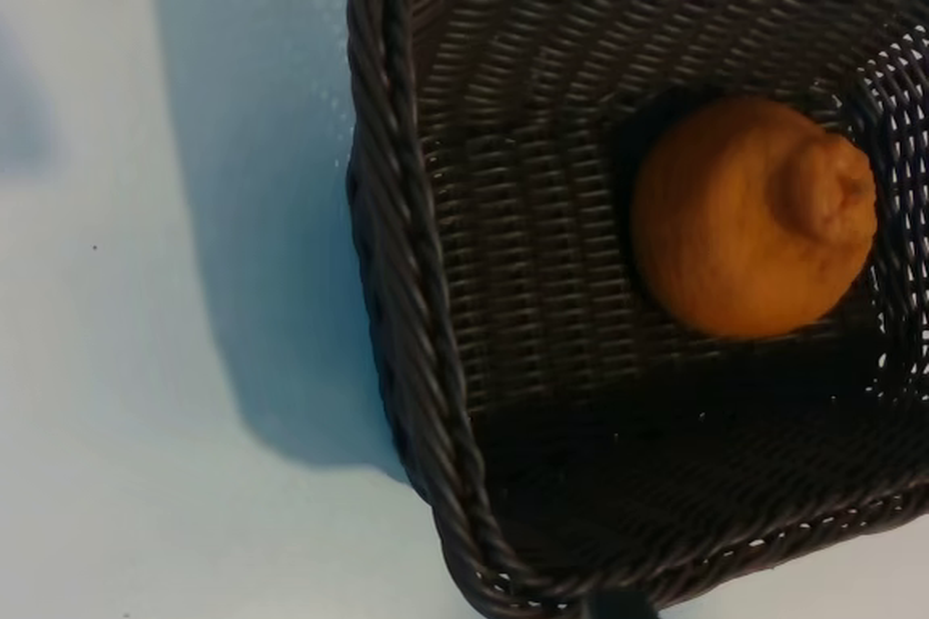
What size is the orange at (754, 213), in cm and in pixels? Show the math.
Real size ≈ 5.7 cm
Endpoints: (754, 97), (754, 339)
Size in the image = 339 − 97 = 242 px
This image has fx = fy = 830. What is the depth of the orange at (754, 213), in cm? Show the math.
Depth = focal length × real size / size in the image = 830 × 5.7 / 242 = 19.5 cm
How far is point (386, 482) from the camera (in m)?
0.201
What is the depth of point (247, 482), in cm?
18.7
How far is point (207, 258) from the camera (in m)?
0.182
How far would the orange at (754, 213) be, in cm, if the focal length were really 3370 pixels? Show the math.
Depth = focal length × real size / size in the image = 3370 × 5.7 / 242 = 79.4 cm
